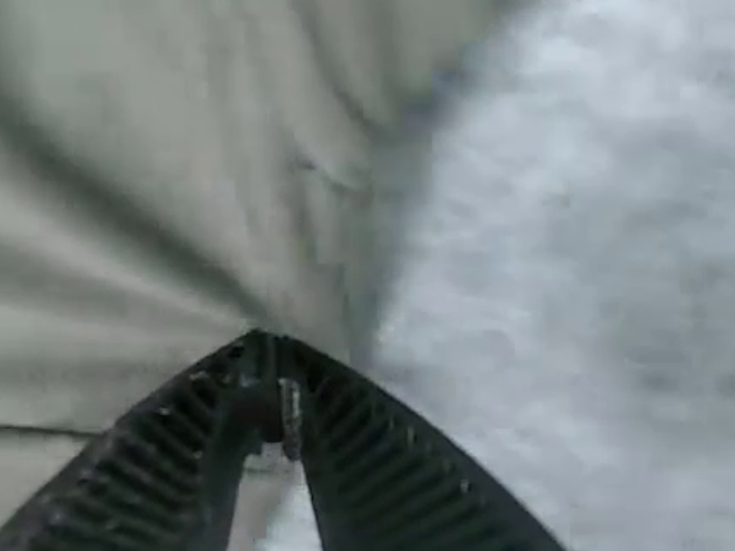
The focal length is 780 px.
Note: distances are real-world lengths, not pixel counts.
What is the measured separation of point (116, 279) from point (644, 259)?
3.24 inches

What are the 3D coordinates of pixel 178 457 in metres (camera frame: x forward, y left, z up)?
(0.100, 0.024, -0.023)

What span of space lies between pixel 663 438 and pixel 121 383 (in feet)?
0.301

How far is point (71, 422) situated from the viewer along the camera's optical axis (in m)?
0.137

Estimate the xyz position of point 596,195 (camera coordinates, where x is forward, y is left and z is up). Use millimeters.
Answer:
(115, -33, 12)

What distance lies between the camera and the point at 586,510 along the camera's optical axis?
141 mm

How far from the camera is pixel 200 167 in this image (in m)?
0.119

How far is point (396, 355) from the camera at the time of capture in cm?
12.9

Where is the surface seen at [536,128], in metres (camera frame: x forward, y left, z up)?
(0.113, -0.024, 0.021)

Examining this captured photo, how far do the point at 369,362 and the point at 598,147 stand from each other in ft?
0.164

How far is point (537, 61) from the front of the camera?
0.360ft

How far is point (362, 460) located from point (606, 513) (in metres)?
0.060

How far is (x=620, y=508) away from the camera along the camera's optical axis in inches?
5.52

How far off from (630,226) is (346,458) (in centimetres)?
5.3

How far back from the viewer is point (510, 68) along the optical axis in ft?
0.363

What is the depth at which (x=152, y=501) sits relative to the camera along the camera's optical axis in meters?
0.093

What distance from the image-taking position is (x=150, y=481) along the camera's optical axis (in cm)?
9.5
